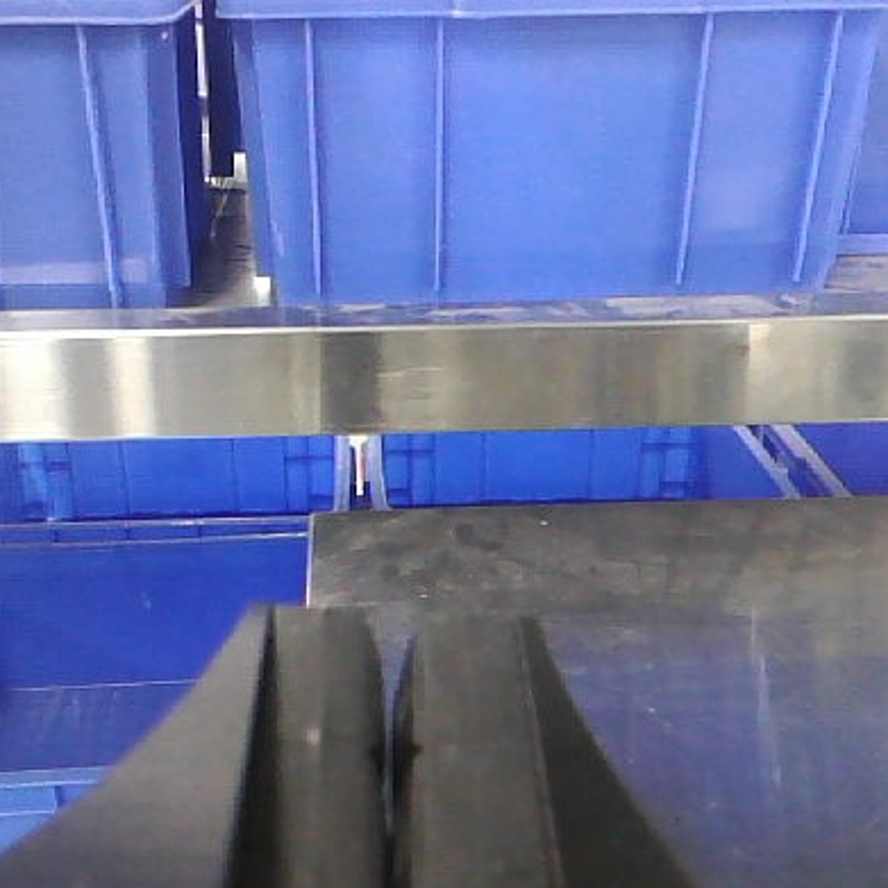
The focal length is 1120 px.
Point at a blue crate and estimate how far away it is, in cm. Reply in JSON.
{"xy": [466, 137], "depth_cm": 59.2}
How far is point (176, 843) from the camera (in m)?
0.074
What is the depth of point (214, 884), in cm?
6.9
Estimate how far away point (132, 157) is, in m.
0.586
